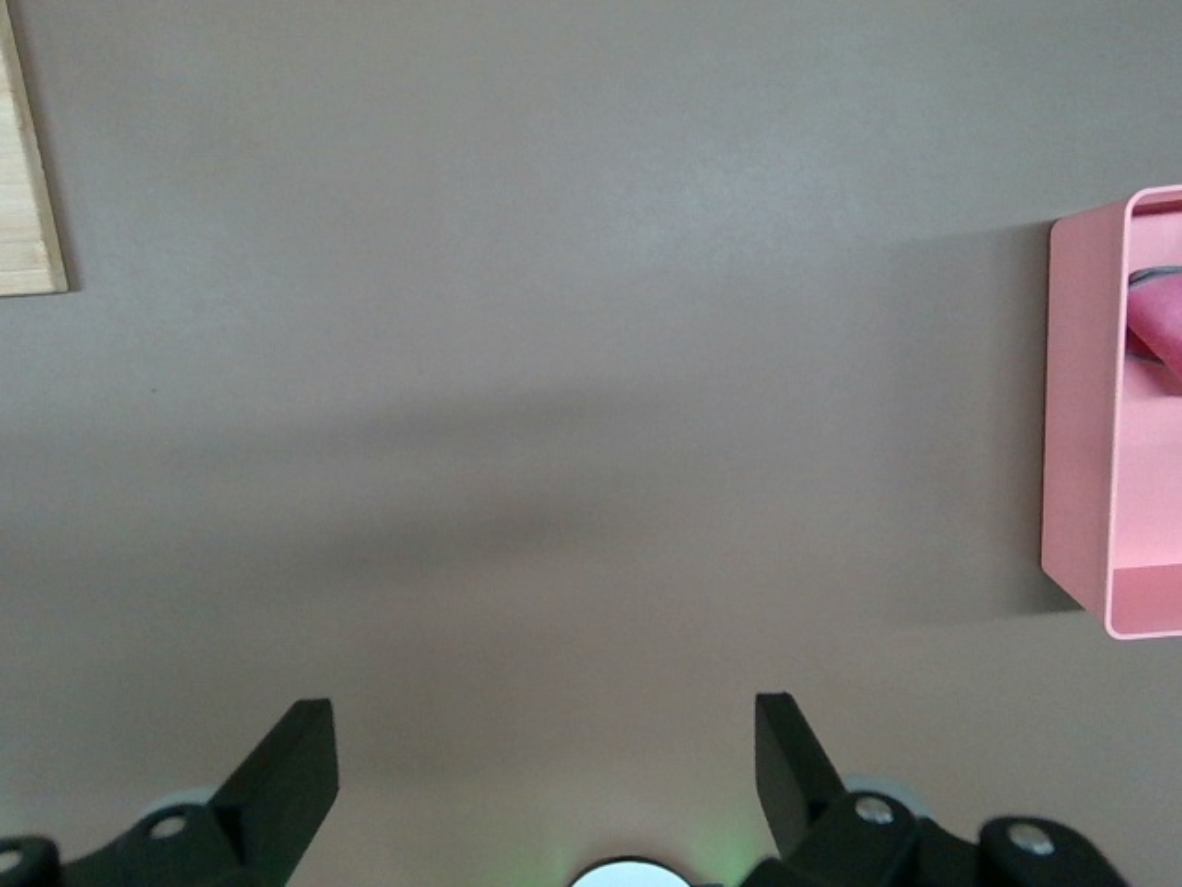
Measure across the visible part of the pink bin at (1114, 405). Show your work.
True size ≈ 31.5 cm
Edge pixels: (1111, 204), (1111, 632)
Size in pixels = 632 − 204 = 428 px
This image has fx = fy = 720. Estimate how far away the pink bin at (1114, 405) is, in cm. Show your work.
Depth = focal length × true size ÷ size in pixels = 720 × 31.5 ÷ 428 = 53.0 cm
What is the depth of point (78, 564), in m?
0.661
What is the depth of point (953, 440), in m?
0.600
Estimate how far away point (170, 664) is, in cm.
67.9
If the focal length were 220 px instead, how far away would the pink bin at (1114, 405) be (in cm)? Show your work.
Depth = focal length × true size ÷ size in pixels = 220 × 31.5 ÷ 428 = 16.2 cm
